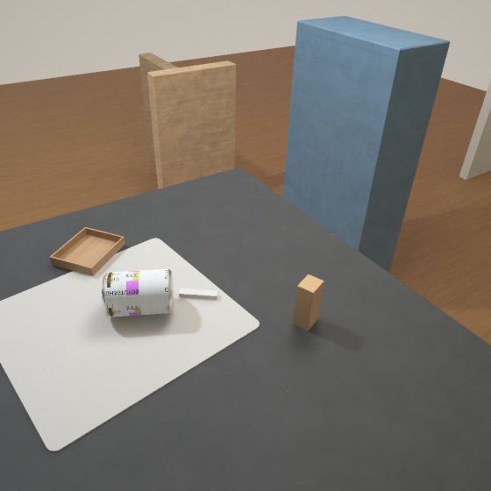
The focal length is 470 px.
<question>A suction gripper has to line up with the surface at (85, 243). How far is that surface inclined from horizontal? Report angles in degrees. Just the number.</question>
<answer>1</answer>
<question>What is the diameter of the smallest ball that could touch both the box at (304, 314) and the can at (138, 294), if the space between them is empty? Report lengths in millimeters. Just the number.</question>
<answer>200</answer>
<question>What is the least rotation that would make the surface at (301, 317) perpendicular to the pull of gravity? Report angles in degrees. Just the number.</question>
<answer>90</answer>
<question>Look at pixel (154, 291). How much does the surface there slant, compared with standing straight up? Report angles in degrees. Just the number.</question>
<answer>42</answer>
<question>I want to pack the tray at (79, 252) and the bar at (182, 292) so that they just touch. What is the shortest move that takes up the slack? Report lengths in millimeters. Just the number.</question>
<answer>172</answer>
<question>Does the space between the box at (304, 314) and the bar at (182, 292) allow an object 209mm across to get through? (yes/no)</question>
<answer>No</answer>
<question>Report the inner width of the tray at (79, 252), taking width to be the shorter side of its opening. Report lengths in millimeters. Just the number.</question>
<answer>87</answer>
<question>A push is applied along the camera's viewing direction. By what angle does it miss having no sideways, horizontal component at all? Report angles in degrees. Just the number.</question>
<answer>54</answer>
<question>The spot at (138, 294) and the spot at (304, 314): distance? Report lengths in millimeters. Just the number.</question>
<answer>269</answer>
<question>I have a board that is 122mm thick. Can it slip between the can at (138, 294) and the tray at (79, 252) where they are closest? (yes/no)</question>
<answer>No</answer>
